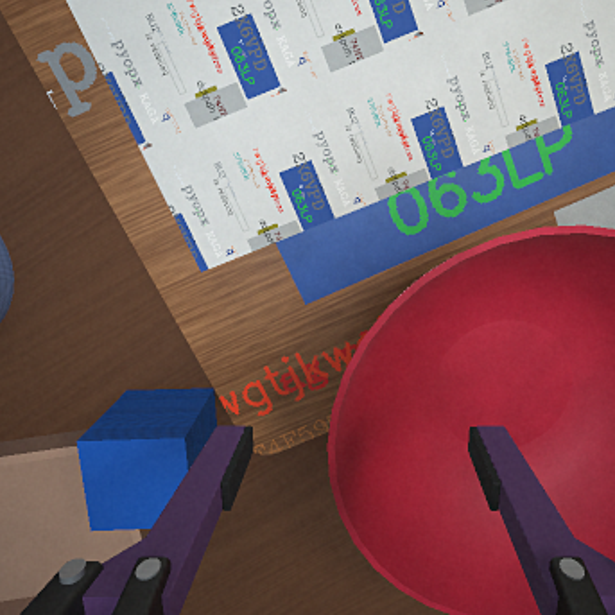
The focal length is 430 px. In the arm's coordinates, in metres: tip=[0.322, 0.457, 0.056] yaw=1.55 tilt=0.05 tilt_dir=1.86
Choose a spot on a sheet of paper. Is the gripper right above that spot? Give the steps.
Sheet of paper: at (381, 51)
Spot straight below the gripper: (355, 373)
Offset right in the picture ≈ 0.013 m
Offset up in the picture ≈ 0.139 m
Picture right, in the arm's axes = (cos(yaw), sin(yaw)) = (cos(1.55), sin(1.55)) = (0.021, 1.000)
Picture up, in the arm's axes = (-sin(yaw), cos(yaw)) = (-1.000, 0.021)
Move = offset right × picture right + offset up × picture up = 0.013 × (0.021, 1.000) + 0.139 × (-1.000, 0.021) = (-0.139, 0.016) m
New position = tip + move = (0.322, 0.457) + (-0.139, 0.016) = (0.183, 0.473) m
Length of the move = √((-0.139)² + 0.016²) = 0.140 m
Lined up (within 0.02 m)? 0.140 ≥ 0.02, so no
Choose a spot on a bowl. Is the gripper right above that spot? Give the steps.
Bowl: at (576, 391)
Spot straight below the gripper: (355, 373)
Offset right in the picture ≈ 0.123 m
Offset up in the picture ≈ -0.033 m
Picture right, in the arm's axes = (cos(yaw), sin(yaw)) = (cos(1.55), sin(1.55)) = (0.021, 1.000)
Picture up, in the arm's axes = (-sin(yaw), cos(yaw)) = (-1.000, 0.021)
Move = offset right × picture right + offset up × picture up = 0.123 × (0.021, 1.000) + (-0.033) × (-1.000, 0.021) = (0.036, 0.122) m
New position = tip + move = (0.322, 0.457) + (0.036, 0.122) = (0.358, 0.579) m
Length of the move = √(0.036² + 0.122²) = 0.127 m
Lined up (within 0.02 m)? 0.127 ≥ 0.02, so no
